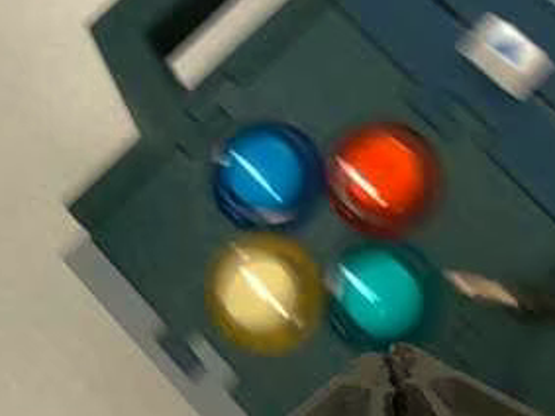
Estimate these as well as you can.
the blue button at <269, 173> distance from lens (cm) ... 23.2
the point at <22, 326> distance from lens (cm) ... 33.9
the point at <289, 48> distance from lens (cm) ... 24.5
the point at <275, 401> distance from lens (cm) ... 23.1
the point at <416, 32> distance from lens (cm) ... 23.9
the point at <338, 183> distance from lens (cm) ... 23.3
